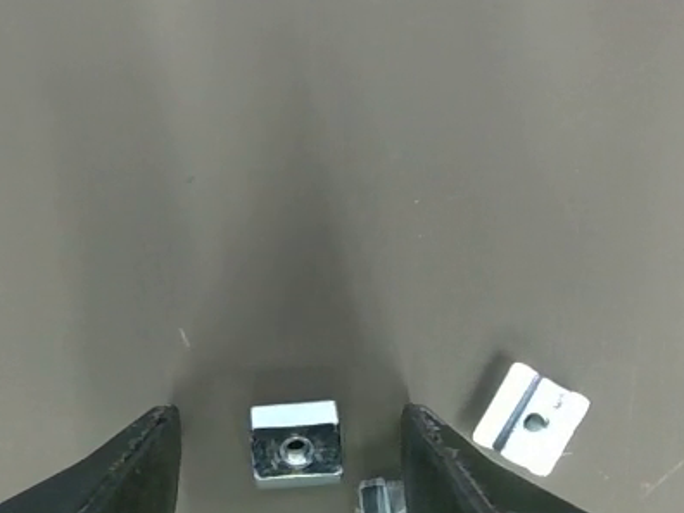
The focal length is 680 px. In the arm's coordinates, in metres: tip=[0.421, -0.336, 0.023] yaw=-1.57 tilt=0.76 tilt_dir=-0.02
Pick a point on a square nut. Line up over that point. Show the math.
Square nut: pixel (292, 444)
Going straight down, the gripper lands at: (287, 423)
Gap right in the image ≈ 0.001 m
Gap up in the image ≈ -0.005 m
Image right, in the arm's axes = (cos(yaw), sin(yaw)) = (cos(-1.57), sin(-1.57)) = (0.001, -1.000)
Image up, in the arm's axes = (-sin(yaw), cos(yaw)) = (1.000, 0.001)
Move = gap right * image right + gap up * image up = 0.001 * (0.001, -1.000) + (-0.005) * (1.000, 0.001) = (-0.005, -0.001) m
New position = tip + move = (0.421, -0.336) + (-0.005, -0.001) = (0.416, -0.337) m
Distance to move = sqrt((-0.005)^2 + (-0.001)^2) = 0.005 m
Lined up before moving (within 0.02 m)? 0.005 < 0.02, so yes
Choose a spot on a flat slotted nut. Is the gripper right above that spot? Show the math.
Flat slotted nut: pixel (529, 415)
Going straight down, the gripper lands at: (287, 423)
Gap right in the image ≈ 0.053 m
Gap up in the image ≈ 0.001 m
Image right, in the arm's axes = (cos(yaw), sin(yaw)) = (cos(-1.57), sin(-1.57)) = (0.001, -1.000)
Image up, in the arm's axes = (-sin(yaw), cos(yaw)) = (1.000, 0.001)
Move = gap right * image right + gap up * image up = 0.053 * (0.001, -1.000) + 0.001 * (1.000, 0.001) = (0.001, -0.053) m
New position = tip + move = (0.421, -0.336) + (0.001, -0.053) = (0.422, -0.389) m
Distance to move = sqrt(0.001^2 + (-0.053)^2) = 0.053 m
Lined up (within 0.02 m)? 0.053 >= 0.02, so no
